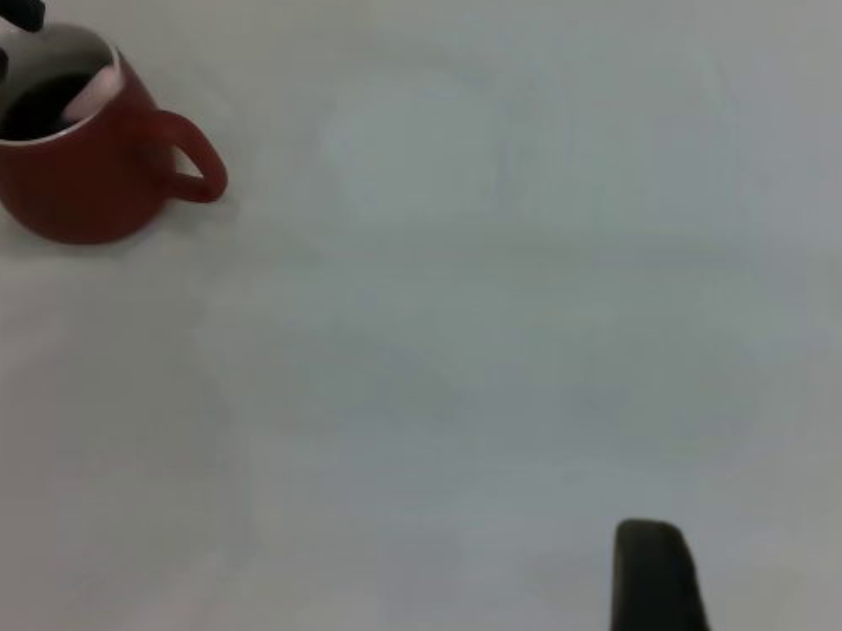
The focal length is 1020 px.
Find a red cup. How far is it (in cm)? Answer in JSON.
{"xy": [91, 183], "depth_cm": 53.2}
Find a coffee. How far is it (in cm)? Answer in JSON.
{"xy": [36, 116], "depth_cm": 56.6}
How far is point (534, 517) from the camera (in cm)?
49.6
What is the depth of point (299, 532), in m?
0.492
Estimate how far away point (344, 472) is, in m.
0.507
